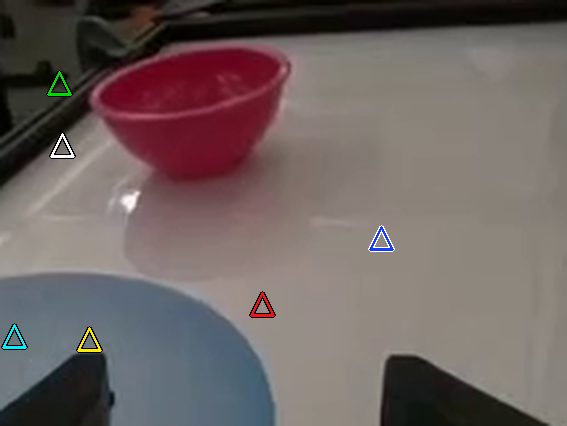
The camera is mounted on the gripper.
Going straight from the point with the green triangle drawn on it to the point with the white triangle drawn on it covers 281 centimeters.
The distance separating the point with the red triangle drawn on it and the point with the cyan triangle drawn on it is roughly 13 centimeters.
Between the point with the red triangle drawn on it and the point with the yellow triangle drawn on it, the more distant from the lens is the point with the red triangle drawn on it.
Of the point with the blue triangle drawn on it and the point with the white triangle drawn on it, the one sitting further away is the point with the white triangle drawn on it.
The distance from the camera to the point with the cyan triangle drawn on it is 29 centimeters.
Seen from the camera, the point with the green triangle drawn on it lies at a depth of 327 centimeters.
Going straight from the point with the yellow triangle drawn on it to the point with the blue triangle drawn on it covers 18 centimeters.
